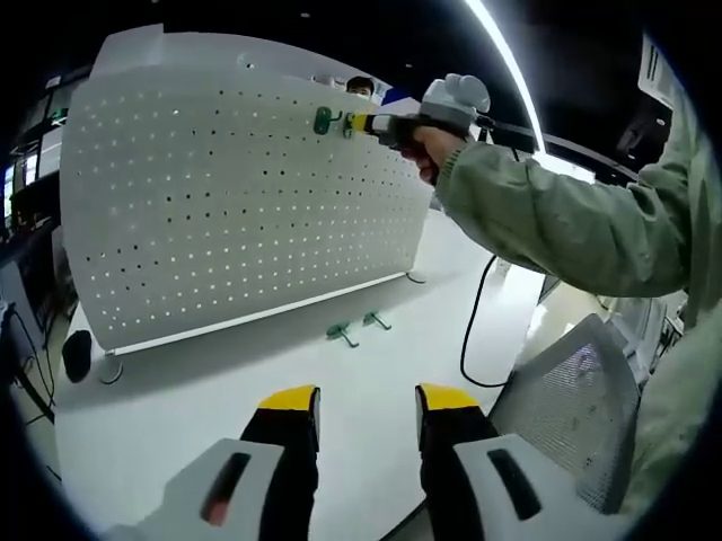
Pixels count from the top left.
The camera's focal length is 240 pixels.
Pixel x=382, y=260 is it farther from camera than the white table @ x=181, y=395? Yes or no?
Yes.
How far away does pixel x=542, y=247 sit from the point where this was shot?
18.3cm.
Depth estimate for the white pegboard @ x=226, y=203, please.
25.4cm.
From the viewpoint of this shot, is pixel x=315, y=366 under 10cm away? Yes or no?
No.
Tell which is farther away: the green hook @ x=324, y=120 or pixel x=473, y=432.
The green hook @ x=324, y=120.
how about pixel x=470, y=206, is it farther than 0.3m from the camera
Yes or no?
No.
